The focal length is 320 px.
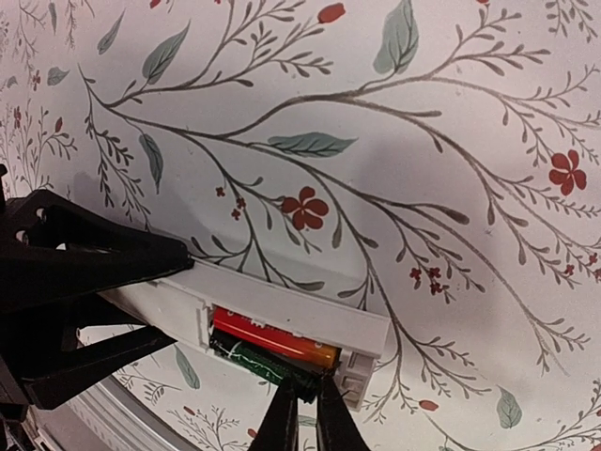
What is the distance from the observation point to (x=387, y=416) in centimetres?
11.6

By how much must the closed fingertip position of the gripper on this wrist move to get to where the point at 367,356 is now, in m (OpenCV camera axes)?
(0.018, -0.012, -0.004)

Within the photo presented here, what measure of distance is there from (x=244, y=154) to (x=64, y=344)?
11.0cm

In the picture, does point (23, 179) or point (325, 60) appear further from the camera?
point (23, 179)

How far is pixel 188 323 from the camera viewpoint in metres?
0.108

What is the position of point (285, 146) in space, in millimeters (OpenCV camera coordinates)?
(-5, -26, 105)

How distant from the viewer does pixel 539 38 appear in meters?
0.068

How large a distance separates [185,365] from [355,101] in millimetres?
149

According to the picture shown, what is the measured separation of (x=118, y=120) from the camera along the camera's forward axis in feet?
0.426

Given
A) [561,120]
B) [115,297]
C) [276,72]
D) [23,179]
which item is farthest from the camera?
[23,179]

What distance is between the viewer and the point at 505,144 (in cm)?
8.0

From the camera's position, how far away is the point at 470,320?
0.315ft

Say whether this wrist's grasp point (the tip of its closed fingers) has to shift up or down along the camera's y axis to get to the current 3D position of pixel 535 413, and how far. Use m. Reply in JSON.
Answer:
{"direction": "down", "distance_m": 0.027}

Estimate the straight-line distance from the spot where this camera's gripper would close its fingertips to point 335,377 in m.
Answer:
0.010

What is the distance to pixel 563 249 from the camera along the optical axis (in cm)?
7.9

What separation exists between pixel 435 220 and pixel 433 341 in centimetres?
4.4

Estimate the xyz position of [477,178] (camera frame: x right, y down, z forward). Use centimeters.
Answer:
(5.3, -1.4, 8.6)

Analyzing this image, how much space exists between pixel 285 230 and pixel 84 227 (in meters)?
0.085

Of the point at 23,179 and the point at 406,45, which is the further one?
the point at 23,179

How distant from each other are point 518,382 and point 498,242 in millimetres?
59

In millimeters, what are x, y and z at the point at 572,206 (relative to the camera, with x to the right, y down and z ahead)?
(85, -5, 76)

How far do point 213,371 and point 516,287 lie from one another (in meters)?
0.138

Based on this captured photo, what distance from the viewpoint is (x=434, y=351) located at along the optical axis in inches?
4.04

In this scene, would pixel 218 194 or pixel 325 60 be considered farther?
pixel 218 194

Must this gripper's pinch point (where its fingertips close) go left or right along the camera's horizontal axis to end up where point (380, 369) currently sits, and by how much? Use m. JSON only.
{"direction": "right", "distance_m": 0.029}

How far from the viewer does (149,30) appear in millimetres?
113

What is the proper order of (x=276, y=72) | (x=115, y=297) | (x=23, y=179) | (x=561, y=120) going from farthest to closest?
1. (x=23, y=179)
2. (x=115, y=297)
3. (x=276, y=72)
4. (x=561, y=120)
